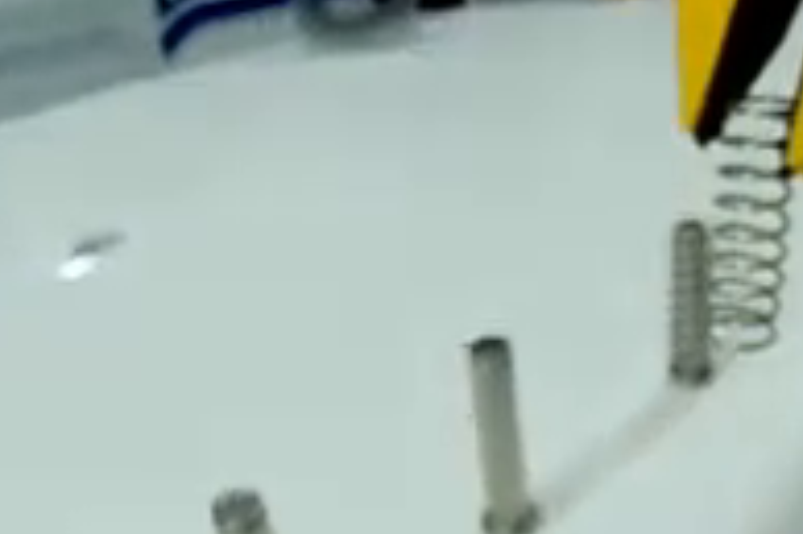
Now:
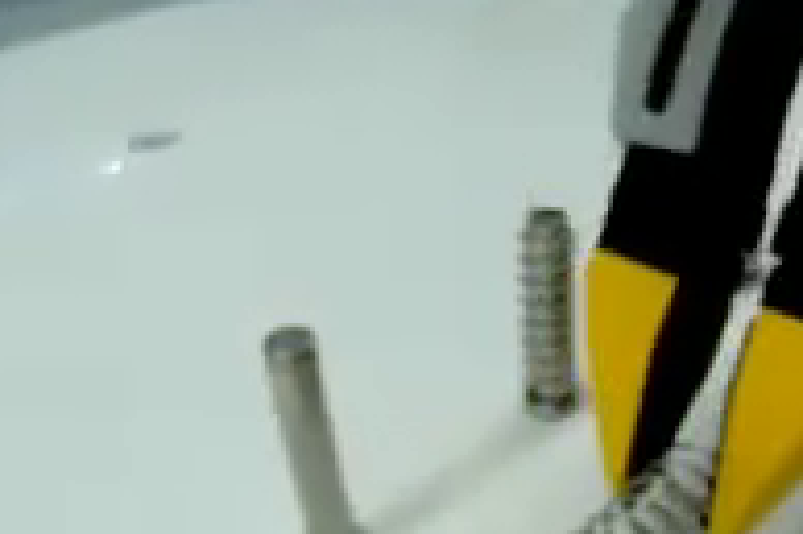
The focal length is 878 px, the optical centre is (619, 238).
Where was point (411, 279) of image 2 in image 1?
[361, 393]
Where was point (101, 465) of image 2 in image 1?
out of view
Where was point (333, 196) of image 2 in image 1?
[279, 302]
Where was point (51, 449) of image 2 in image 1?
out of view
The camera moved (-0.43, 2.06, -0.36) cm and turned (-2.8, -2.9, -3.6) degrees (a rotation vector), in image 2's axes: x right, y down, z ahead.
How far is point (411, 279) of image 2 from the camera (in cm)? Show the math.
Match in image 1: (361, 393)
Lens distortion: too large to triangulate
Depth ~ 31.7 cm
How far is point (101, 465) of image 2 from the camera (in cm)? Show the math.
Match in image 1: out of view, so can't triangulate
Depth ~ 21.1 cm
